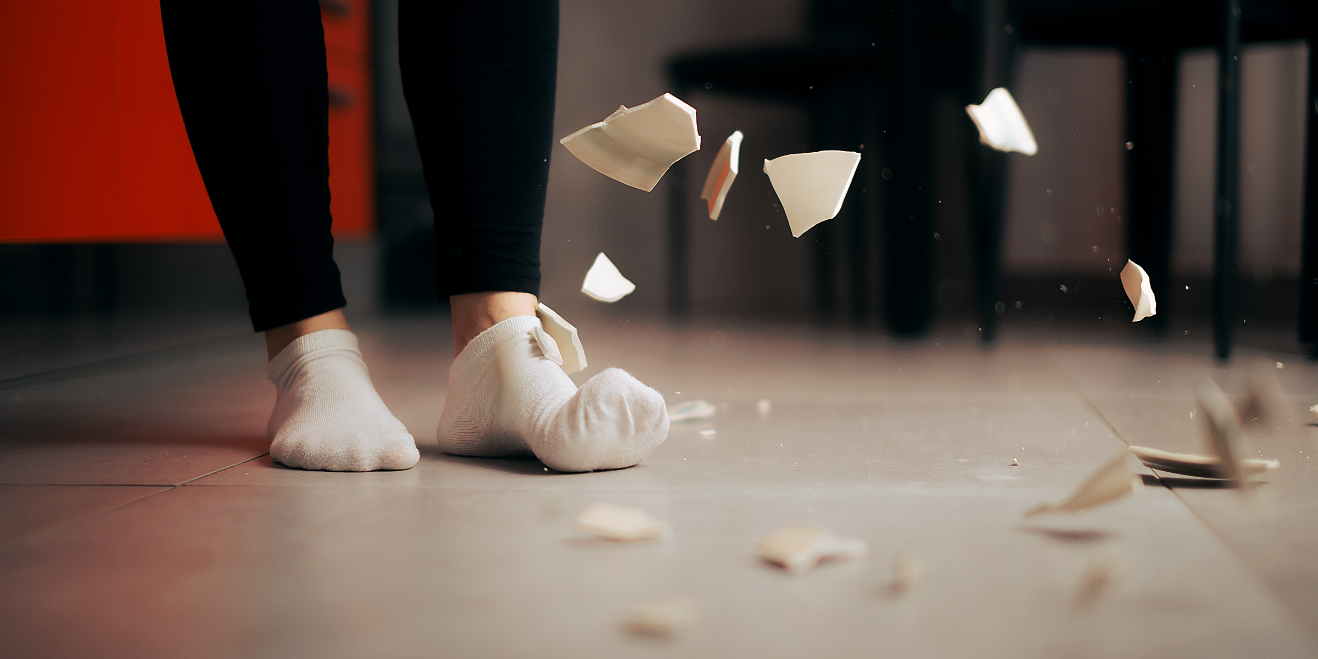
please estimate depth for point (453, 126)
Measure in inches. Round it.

Around 38in.

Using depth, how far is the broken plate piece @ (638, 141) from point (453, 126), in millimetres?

Around 148mm.

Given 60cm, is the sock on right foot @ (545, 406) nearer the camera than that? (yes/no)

No.

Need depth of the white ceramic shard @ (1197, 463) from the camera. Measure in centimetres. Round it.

Around 88cm.

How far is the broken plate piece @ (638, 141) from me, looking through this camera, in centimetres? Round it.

Around 97cm.

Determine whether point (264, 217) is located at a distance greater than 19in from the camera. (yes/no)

Yes.

